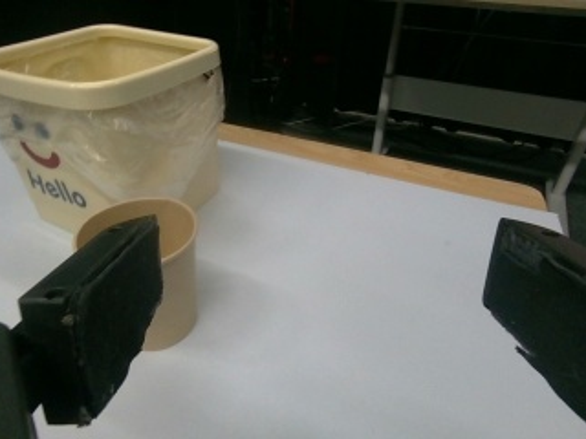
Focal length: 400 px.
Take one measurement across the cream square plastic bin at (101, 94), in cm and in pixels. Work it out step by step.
Physical span ≈ 18.7 cm
Opposite edges: (3, 144), (224, 101)
Apparent span = √((224 − 3)² + (144 − 101)²) = 225 px
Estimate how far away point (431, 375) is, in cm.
25.7
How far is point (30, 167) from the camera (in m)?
0.336
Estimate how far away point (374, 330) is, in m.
0.287
